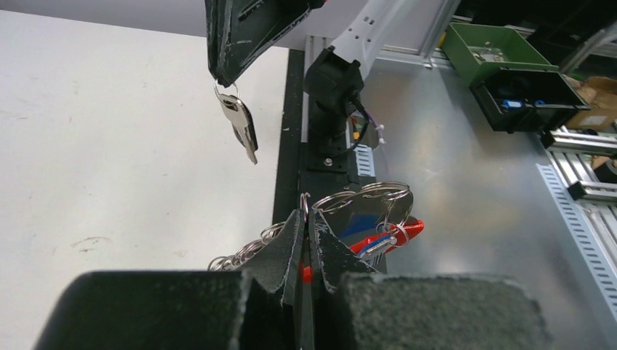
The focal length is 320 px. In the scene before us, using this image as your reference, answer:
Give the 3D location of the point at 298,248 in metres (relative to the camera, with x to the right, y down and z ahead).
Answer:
(-0.004, 0.022, 0.098)

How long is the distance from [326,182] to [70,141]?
0.401 metres

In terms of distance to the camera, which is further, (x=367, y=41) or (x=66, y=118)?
(x=66, y=118)

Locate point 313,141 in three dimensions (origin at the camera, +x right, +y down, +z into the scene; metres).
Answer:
(0.003, -0.062, 0.547)

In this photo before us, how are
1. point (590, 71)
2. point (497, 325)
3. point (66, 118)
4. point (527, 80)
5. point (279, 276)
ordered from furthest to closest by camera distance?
point (590, 71)
point (527, 80)
point (66, 118)
point (279, 276)
point (497, 325)

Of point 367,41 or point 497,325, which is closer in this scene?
point 497,325

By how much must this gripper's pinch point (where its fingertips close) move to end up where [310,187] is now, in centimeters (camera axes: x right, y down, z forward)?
(-0.2, -0.3, 34.9)

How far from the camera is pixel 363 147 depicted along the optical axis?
0.567 metres

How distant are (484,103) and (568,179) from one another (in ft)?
0.700

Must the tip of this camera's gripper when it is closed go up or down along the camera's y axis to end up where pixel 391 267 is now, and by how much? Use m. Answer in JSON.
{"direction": "down", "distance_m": 0.107}

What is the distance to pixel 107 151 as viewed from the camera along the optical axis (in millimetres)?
480

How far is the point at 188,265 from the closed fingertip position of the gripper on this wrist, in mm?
311

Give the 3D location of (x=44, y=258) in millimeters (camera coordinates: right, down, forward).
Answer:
(-327, 98, 380)

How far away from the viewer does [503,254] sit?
0.486 m

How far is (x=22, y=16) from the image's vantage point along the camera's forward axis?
2.077 feet

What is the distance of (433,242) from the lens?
1.564ft

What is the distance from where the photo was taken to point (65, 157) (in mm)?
463

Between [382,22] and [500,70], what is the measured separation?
1.209ft

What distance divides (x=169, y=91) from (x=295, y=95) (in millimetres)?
232

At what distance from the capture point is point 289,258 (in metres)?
0.088

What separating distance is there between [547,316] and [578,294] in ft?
0.246

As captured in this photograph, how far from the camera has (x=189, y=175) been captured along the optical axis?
479mm

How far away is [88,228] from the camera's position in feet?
1.341

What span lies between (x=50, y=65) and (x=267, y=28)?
592mm

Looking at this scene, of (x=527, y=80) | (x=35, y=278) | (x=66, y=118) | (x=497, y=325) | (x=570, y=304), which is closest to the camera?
(x=497, y=325)

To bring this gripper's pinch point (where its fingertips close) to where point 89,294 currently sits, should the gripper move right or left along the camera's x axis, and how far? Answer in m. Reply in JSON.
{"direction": "left", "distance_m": 0.022}

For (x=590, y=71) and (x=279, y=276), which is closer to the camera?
(x=279, y=276)
